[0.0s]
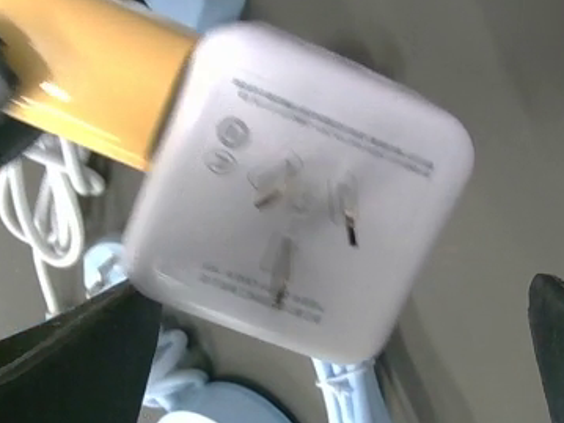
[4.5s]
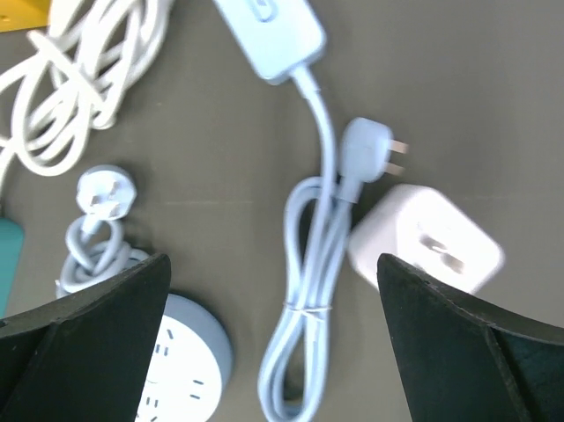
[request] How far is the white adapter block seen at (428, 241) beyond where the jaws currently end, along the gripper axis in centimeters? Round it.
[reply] 2
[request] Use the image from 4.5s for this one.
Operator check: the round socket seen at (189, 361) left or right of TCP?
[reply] left
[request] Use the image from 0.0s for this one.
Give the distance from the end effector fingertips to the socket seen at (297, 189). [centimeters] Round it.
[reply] 5
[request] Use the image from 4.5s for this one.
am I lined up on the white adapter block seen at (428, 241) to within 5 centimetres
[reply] Nope.
